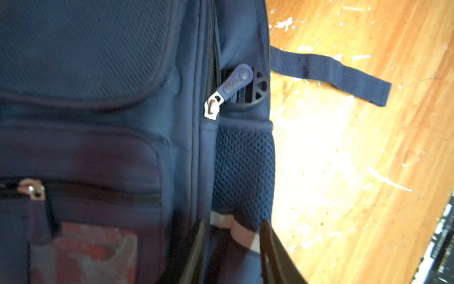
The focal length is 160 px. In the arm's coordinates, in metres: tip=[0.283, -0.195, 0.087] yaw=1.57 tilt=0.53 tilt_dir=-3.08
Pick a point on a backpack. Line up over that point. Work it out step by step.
Backpack: at (137, 144)
Going straight down, the gripper lands at: (229, 216)
Error right in the picture ≈ -0.054 m
Error up in the picture ≈ 0.047 m
Picture right, in the arm's axes = (cos(yaw), sin(yaw)) = (cos(1.57), sin(1.57)) = (0.001, 1.000)
Picture up, in the arm's axes = (-sin(yaw), cos(yaw)) = (-1.000, 0.001)
Move = error right × picture right + error up × picture up = -0.054 × (0.001, 1.000) + 0.047 × (-1.000, 0.001) = (-0.047, -0.054) m
New position = tip + move = (0.283, -0.195) + (-0.047, -0.054) = (0.236, -0.249) m
Length of the move = √((-0.047)² + (-0.054)²) = 0.072 m
Lined up to begin with (within 0.02 m)? 0.072 ≥ 0.02, so no
